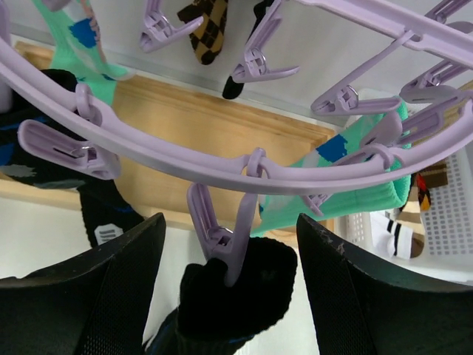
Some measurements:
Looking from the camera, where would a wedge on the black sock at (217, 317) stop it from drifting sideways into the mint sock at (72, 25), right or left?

Left.

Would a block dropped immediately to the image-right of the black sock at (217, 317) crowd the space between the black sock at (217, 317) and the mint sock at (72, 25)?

No.

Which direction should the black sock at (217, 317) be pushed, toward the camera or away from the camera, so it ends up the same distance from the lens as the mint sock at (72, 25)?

Away from the camera.

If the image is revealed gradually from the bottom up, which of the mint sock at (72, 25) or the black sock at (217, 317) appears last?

The mint sock.

